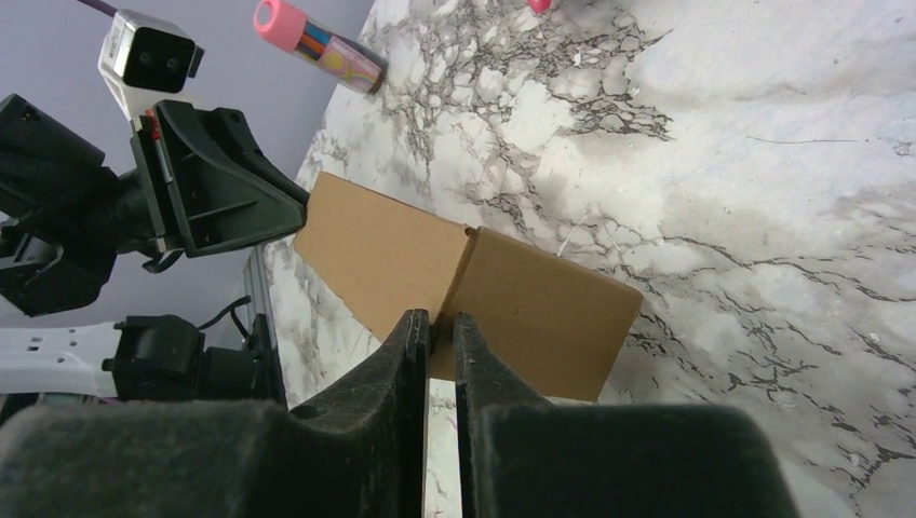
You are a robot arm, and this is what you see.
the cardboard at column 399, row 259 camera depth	17.7 cm
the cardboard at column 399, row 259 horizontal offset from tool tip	1.8 cm to the left
